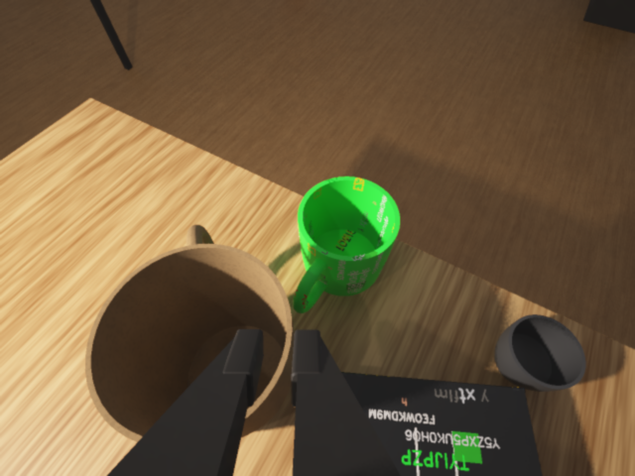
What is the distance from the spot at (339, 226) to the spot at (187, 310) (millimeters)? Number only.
159
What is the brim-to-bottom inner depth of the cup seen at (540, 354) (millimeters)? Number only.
31
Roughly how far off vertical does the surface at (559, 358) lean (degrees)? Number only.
10
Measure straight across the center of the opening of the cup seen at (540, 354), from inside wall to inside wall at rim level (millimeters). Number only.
47
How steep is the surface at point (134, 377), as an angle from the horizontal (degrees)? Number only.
88
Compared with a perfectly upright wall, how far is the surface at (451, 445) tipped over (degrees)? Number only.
90
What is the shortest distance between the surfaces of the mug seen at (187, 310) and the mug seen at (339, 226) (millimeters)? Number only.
13
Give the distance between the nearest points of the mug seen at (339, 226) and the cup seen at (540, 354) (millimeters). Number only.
102
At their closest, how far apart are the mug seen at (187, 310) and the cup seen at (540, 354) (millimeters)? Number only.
152
